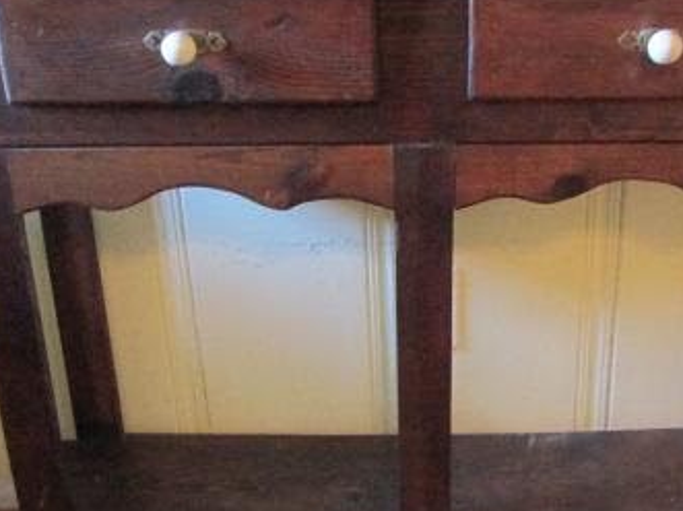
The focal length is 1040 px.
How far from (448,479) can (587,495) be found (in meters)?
0.22

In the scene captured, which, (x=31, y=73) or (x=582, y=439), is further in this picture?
(x=582, y=439)

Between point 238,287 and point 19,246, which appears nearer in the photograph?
point 19,246

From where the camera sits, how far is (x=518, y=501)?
4.09ft

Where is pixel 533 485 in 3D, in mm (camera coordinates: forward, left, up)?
(1277, -239, -287)

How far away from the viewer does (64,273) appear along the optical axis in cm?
134

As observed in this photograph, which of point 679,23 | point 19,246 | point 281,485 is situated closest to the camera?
point 679,23

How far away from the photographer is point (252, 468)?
136 cm

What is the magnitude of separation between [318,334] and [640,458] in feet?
1.48

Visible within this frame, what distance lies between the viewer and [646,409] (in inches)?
55.4

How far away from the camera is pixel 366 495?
128 cm

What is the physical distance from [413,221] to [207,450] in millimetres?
558

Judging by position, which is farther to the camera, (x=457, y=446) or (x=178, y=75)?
(x=457, y=446)

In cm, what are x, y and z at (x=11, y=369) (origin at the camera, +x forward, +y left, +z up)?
(111, 34, -12)

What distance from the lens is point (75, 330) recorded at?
54.4 inches

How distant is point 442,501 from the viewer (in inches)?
45.0

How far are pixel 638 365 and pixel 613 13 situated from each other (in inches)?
25.1

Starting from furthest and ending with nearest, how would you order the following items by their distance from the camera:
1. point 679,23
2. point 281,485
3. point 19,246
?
point 281,485
point 19,246
point 679,23

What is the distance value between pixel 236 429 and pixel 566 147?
0.71 m

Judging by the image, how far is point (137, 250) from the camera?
4.47ft

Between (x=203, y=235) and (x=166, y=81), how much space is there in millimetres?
434

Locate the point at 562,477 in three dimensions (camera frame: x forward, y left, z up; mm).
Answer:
(1289, -278, -280)

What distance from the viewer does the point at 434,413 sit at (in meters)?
1.09
